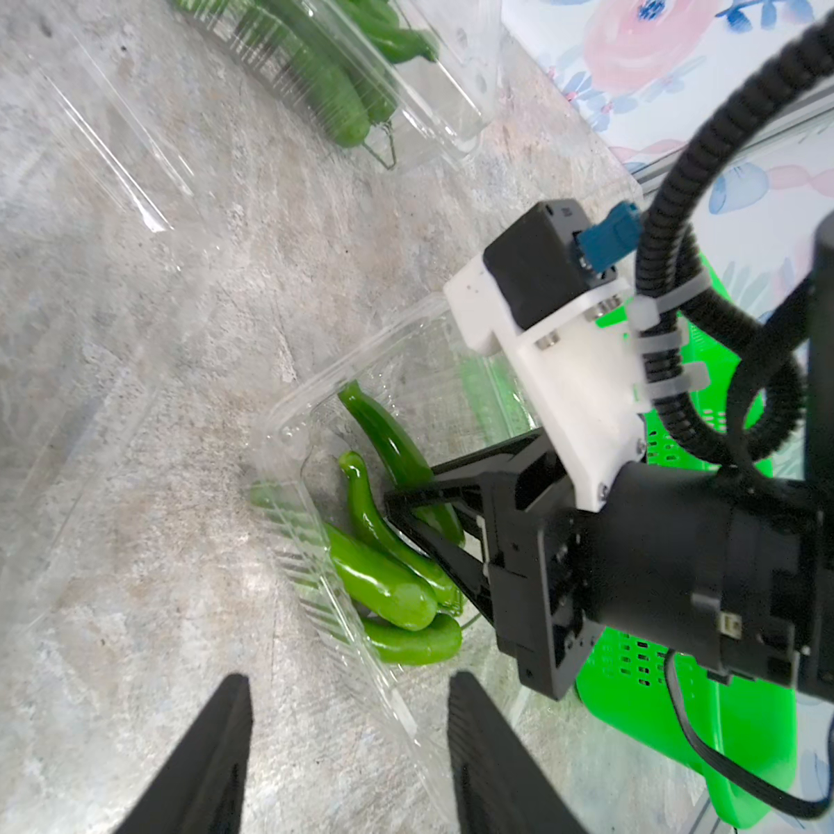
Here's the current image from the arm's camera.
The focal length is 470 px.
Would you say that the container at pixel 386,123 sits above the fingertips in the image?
yes

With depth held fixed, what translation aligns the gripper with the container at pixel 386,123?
1.9 centimetres to the right, 11.0 centimetres up

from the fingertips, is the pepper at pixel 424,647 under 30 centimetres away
yes

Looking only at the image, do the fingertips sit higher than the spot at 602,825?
yes

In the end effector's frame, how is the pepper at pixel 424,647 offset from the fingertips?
3.4 centimetres to the right, 9.6 centimetres down, 8.7 centimetres forward

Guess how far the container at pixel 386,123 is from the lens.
24.5 centimetres

